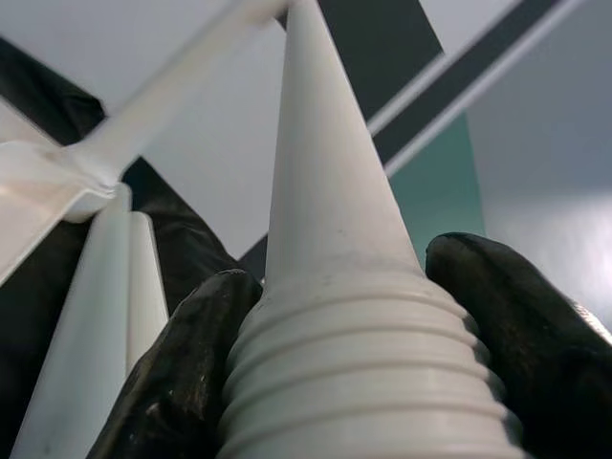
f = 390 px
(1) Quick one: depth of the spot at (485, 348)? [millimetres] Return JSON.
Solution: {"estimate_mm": 64}
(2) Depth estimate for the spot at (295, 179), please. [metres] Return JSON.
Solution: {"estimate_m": 0.093}
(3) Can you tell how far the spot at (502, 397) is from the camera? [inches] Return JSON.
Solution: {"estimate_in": 2.4}
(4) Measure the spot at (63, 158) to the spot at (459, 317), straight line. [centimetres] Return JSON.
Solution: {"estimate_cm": 29.5}
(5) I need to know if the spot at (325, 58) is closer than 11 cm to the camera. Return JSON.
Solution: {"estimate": false}
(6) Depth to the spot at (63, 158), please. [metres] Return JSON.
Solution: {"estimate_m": 0.275}
